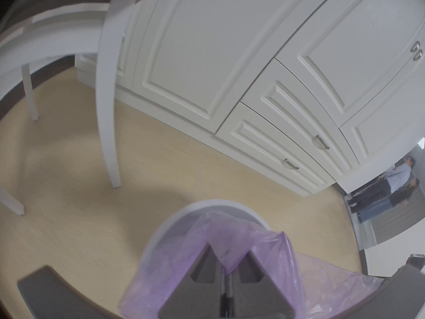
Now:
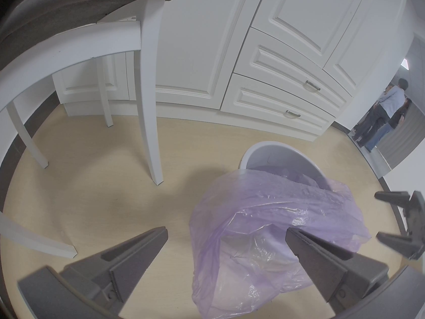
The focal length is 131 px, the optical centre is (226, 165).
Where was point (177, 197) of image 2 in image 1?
[126, 209]
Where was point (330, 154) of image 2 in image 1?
[317, 215]
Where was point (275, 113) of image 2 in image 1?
[272, 157]
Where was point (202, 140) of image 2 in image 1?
[183, 158]
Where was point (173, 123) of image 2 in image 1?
[164, 129]
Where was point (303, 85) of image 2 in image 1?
[312, 138]
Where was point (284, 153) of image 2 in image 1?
[245, 218]
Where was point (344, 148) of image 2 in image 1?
[335, 211]
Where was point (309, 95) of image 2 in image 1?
[314, 151]
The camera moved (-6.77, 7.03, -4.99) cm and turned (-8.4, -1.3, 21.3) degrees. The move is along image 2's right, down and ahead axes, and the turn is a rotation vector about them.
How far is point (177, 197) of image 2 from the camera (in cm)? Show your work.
Match in image 1: (126, 209)
Lens distortion: too large to triangulate
Depth by eye: about 37.3 cm
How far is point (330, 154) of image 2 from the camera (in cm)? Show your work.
Match in image 1: (317, 215)
Lens distortion: too large to triangulate
Depth by eye: about 92.2 cm
